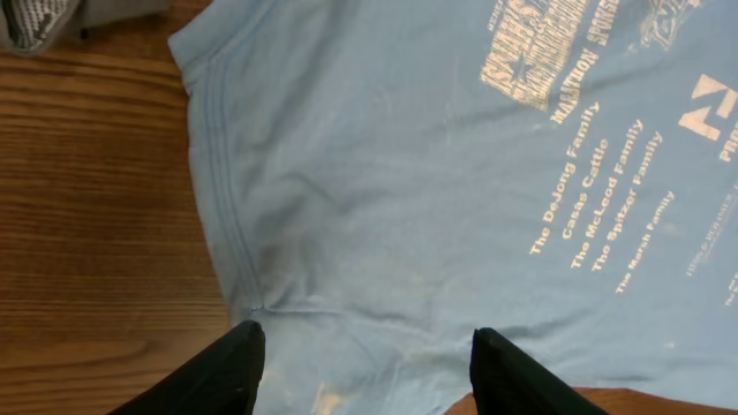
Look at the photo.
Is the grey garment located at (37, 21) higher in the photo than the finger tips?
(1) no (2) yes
(2)
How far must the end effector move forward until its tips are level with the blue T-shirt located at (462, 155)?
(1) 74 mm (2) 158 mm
(2)
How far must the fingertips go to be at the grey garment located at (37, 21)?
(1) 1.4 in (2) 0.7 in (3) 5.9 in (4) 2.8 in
(3)
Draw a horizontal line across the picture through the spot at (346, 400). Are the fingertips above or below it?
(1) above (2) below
(1)
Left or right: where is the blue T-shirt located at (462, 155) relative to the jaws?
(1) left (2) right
(2)
